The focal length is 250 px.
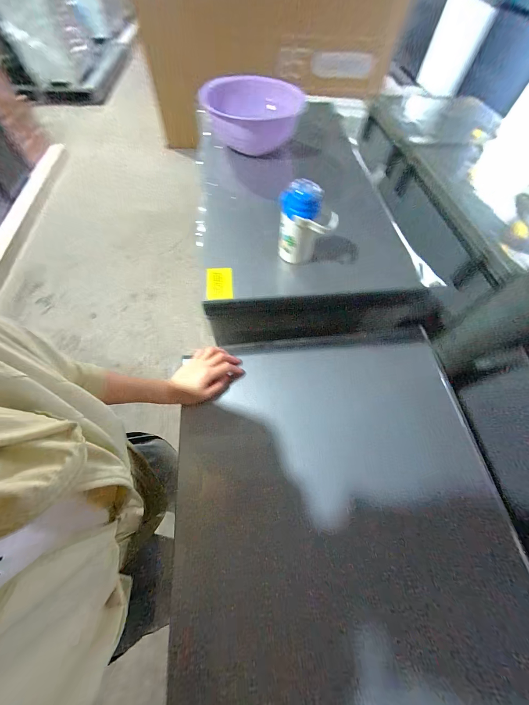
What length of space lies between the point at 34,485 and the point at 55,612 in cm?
14.0

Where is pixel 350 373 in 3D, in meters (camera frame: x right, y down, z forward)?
(0.204, 0.049, 0.592)

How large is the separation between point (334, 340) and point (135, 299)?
1.510 m

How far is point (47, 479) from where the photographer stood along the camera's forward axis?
161 mm

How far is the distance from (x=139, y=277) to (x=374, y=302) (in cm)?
175.0

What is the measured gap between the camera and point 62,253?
1775mm

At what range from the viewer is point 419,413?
22.20 inches

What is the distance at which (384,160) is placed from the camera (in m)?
1.193

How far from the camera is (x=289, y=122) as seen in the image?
2.606ft

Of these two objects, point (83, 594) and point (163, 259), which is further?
point (163, 259)

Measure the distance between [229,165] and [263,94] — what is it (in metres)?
0.279

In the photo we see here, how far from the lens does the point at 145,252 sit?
5.917 feet

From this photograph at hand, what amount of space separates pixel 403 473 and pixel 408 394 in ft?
0.569

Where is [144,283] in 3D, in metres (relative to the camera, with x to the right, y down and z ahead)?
(-0.877, -0.500, 1.819)

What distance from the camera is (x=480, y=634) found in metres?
0.389

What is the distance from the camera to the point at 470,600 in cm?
41.7

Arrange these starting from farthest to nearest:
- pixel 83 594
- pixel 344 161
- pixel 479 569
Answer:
pixel 344 161 > pixel 479 569 > pixel 83 594

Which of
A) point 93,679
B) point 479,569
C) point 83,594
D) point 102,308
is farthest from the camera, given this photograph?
point 102,308

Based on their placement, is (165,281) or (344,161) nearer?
(344,161)

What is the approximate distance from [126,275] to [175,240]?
1.478 ft

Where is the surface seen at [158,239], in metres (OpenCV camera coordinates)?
(-0.775, -0.826, 1.819)

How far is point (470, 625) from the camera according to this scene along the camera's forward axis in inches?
15.80

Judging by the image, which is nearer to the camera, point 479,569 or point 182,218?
point 479,569
